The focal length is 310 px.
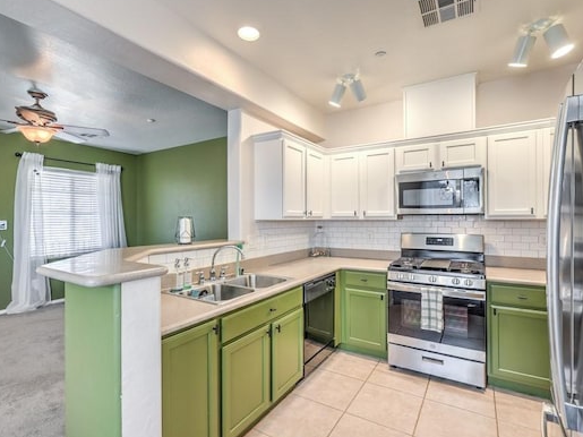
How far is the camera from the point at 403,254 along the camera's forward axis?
3491 mm

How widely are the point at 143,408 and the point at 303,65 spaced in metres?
2.88

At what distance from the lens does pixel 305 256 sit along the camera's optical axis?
13.1 feet

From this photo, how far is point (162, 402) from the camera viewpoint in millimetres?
1476

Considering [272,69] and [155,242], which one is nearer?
[272,69]

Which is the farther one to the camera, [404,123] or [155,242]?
[155,242]

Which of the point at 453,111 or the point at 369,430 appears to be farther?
the point at 453,111

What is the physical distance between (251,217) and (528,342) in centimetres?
259

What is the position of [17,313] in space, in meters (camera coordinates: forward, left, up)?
(4.72, 4.11, -1.43)

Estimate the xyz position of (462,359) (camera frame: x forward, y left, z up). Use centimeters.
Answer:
(260, -145, -120)

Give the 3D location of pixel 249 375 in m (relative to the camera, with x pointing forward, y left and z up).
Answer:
(2.01, 0.27, -1.02)

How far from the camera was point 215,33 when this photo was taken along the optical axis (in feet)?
8.05

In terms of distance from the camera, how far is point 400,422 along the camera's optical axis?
215 cm

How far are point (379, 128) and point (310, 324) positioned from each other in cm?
249

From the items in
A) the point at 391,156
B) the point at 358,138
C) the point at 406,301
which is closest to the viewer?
the point at 406,301

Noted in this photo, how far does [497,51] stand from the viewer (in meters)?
2.70

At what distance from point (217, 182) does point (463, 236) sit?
3887 mm

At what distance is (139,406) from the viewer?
1319mm

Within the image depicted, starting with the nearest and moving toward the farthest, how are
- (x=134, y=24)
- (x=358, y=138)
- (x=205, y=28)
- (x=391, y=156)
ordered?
1. (x=134, y=24)
2. (x=205, y=28)
3. (x=391, y=156)
4. (x=358, y=138)

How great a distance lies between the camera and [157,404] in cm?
139

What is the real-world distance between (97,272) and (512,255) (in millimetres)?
3464

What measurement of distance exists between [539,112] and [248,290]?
325 cm

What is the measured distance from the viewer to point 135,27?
6.43 feet
